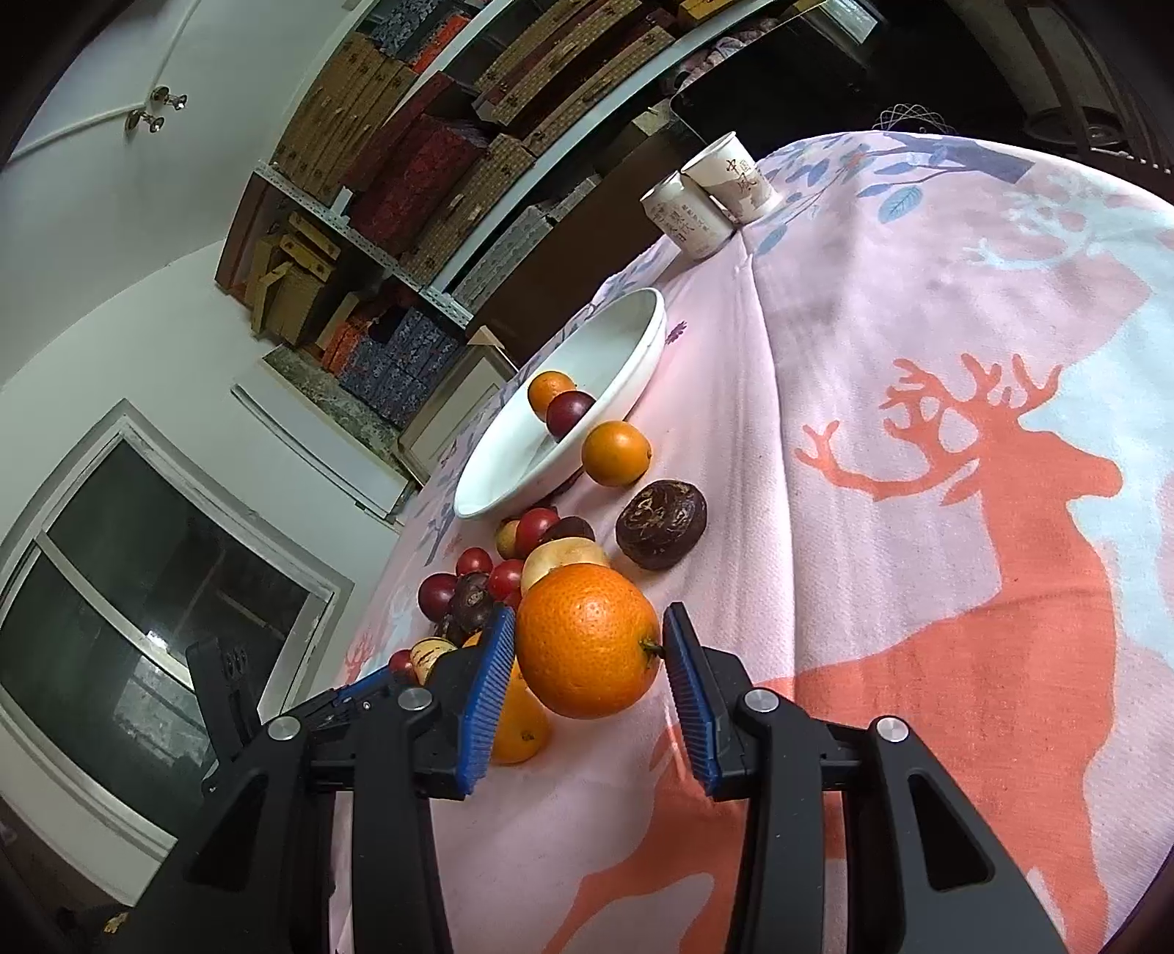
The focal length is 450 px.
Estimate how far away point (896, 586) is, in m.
0.10
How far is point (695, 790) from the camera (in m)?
0.11
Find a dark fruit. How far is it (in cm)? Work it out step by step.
Location: (662, 521)
Edge pixels: (630, 558), (695, 487)
Span in the image = sqrt((695 - 630)^2 + (558 - 487)^2) = 96 px
True span ≈ 4.0 cm
Distance from the camera = focal length * true span / span in the image = 450 * 4.0 / 96 = 18.8 cm
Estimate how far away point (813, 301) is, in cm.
20.7
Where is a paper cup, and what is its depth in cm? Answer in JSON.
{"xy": [674, 203], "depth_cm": 36.9}
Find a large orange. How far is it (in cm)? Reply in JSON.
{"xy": [588, 630], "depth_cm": 11.0}
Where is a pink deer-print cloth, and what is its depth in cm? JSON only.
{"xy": [910, 389], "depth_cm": 13.2}
